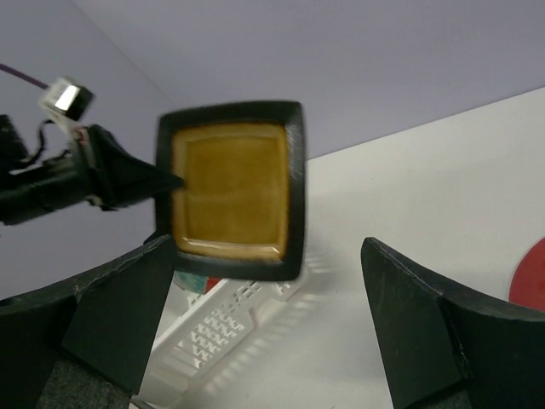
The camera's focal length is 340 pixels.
Find the depth of the surface at (358, 84). No need to be exact.
Answer: 0.73 m.
Quick check: how far is the surface at (485, 82) from the surface at (358, 84)? No need to be exact.
Answer: 0.24 m.
depth of the surface at (88, 256)
No need to be exact.
Answer: 0.79 m.
Does the surface at (485, 82) appear closer to the camera than the surface at (178, 161) in this picture? (yes/no)
Answer: No.
What depth does the camera see the surface at (317, 48) at? No need to be exact.
Answer: 0.70 m.
how far the surface at (88, 256) from the surface at (274, 158)
No need to be exact.
Answer: 0.65 m.
